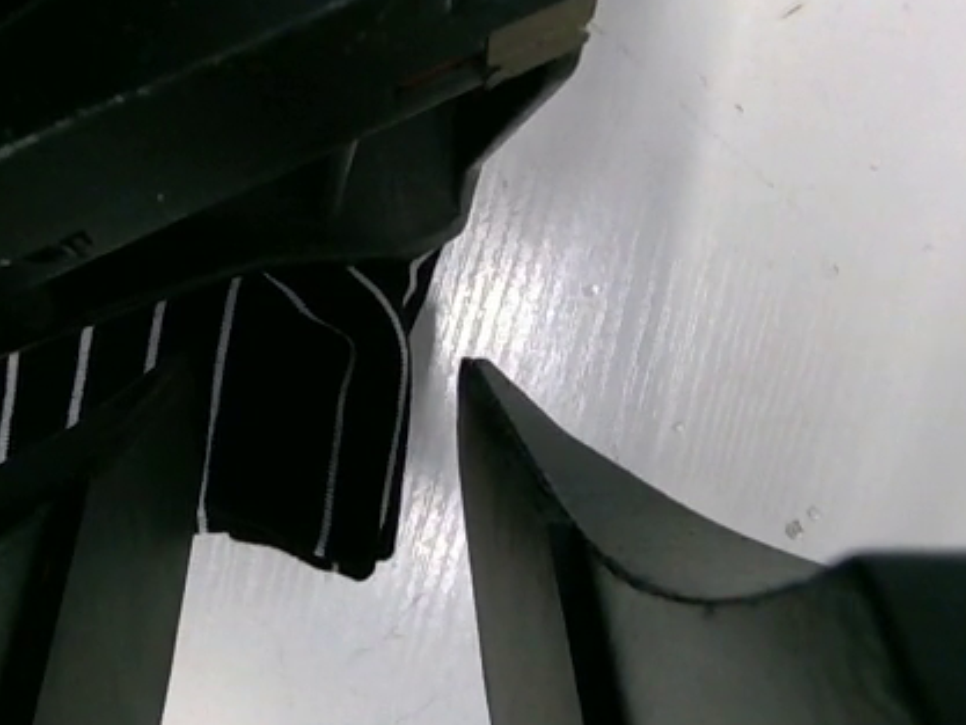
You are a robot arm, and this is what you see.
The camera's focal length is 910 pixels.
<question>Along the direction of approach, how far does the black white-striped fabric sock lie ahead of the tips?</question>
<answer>About 1.0 centimeters, forward only.</answer>
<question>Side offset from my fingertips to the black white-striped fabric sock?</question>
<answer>I'd say 0.6 centimeters left.</answer>
